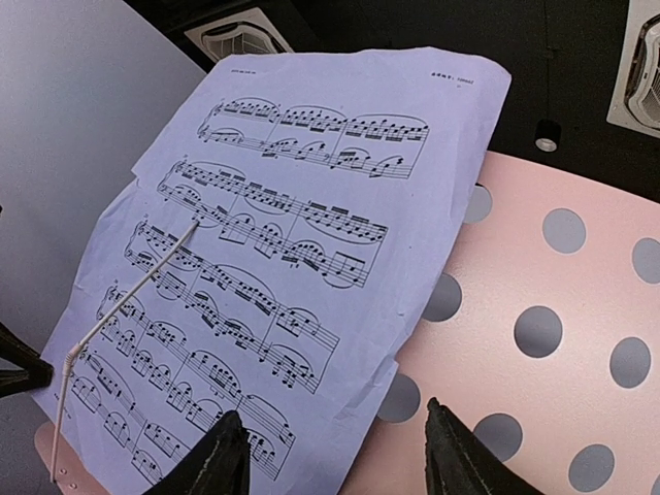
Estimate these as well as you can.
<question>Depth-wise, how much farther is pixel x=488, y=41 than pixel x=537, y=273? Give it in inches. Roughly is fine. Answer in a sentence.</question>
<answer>That's about 55 inches.</answer>
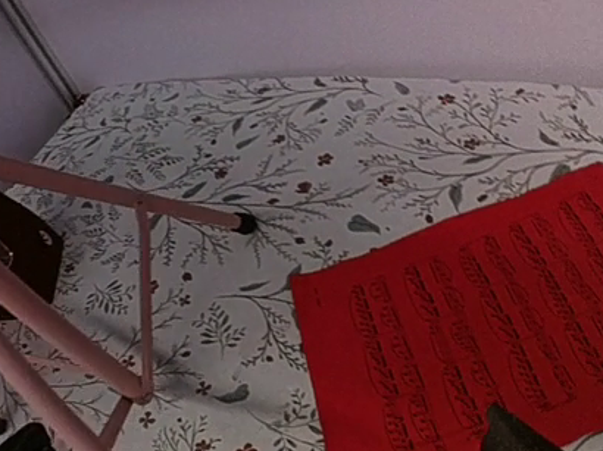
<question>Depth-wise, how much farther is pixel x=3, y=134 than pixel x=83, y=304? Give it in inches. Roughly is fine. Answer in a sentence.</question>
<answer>That's about 10 inches.</answer>
